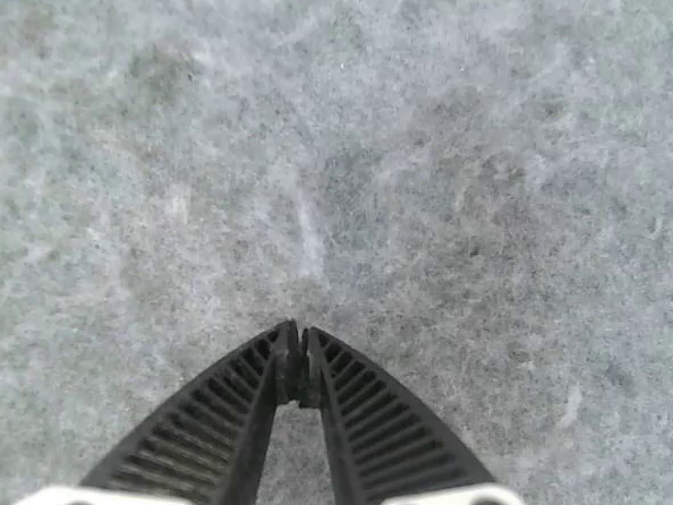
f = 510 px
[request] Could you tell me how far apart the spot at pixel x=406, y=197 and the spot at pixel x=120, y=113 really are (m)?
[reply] About 0.080 m
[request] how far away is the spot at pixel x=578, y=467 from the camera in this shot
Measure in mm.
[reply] About 157 mm
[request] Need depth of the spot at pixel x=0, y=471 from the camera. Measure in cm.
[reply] About 11.9 cm
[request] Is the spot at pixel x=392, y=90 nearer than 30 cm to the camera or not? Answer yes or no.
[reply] Yes
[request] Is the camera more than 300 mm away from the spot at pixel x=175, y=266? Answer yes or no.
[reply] No
